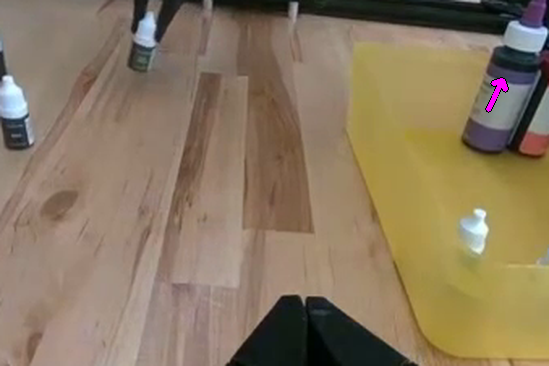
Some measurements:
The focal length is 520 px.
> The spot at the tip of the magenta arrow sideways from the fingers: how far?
18.0 centimetres to the right, more or less.
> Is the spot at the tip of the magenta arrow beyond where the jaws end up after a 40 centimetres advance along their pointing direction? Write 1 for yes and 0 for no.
0
